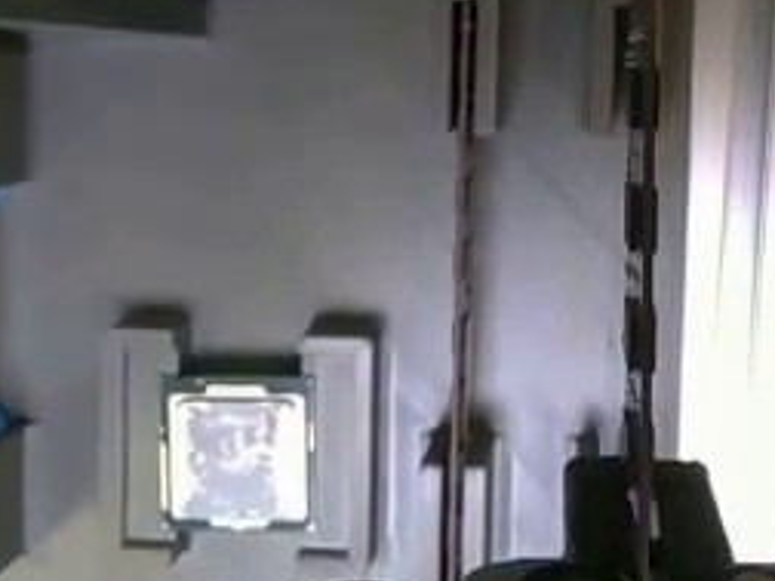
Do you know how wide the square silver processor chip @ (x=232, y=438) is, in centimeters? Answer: 3.5 centimeters
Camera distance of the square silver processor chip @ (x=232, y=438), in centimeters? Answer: 28.6 centimeters
